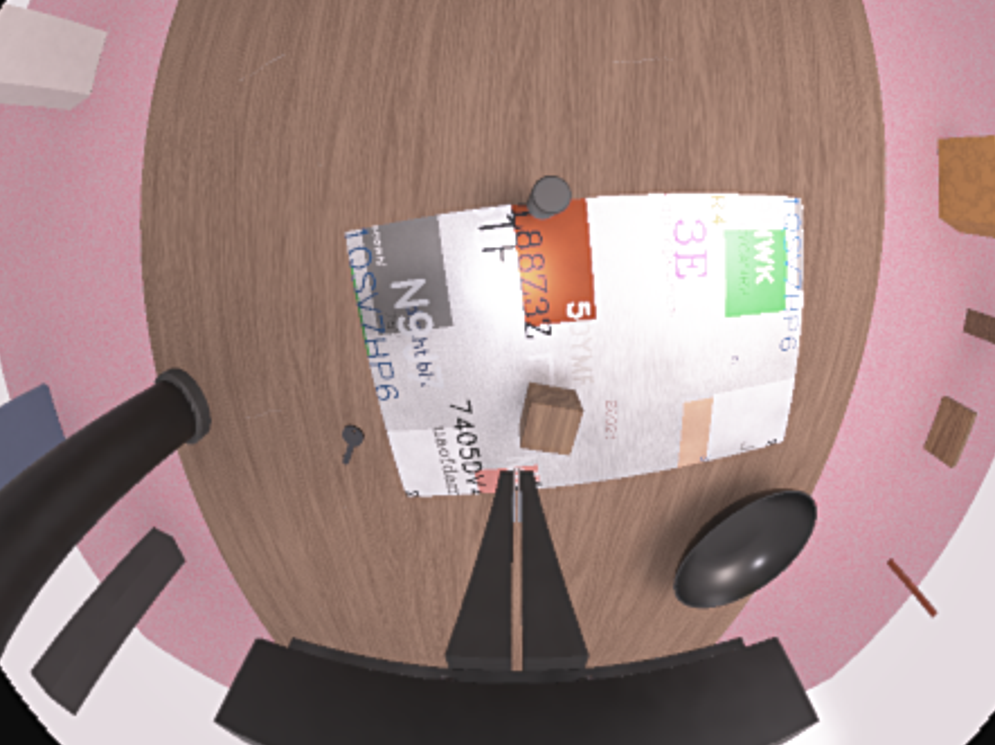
Query: the 3d offset from hand to the cylinder in hand frame
A rough figure will do. Use a full sentence.
Result: To bring the fingertips to the cylinder, the gripper must move 2 cm right, 13 cm up and 7 cm forward.
Query: Robot: what's my move to the bowl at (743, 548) in my own frame, on all axes? A rough figure will do. Use a full sentence.
Result: To touch the bowl, the robot must shift its gripper 29 cm right, 25 cm down and 15 cm forward.
Query: Follow the gripper's pointing line: does it get within 2.3 cm of the block?
Result: No.
Query: I need the distance between the fingertips and the key. A rough figure will do. Use a full sentence.
Result: The distance separating the key from the fingertips is 22 cm.
Query: What's the depth of the block in this frame? A rough figure will do. Use a full sentence.
Result: The camera's distance to the block comes out to 27 cm.
Query: Could you estimate how far the surface at (809, 86) is from the fingertips of the gripper? A rough figure will do. Use a full sentence.
Result: Measured at the fingertips, my distance to the surface at (809, 86) is 43 cm.
